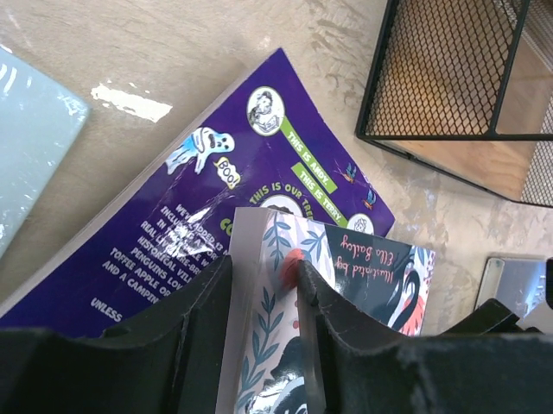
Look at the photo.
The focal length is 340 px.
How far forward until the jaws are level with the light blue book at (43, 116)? 3.1cm.
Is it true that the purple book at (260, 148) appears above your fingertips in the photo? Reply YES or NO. YES.
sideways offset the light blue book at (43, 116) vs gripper Roughly 8.3cm to the left.
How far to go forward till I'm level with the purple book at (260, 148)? About 4.5cm.
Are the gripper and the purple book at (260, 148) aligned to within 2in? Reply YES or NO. YES
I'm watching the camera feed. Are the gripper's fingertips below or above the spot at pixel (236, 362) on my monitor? The gripper's fingertips appear above the spot at pixel (236, 362) in the 2D image.
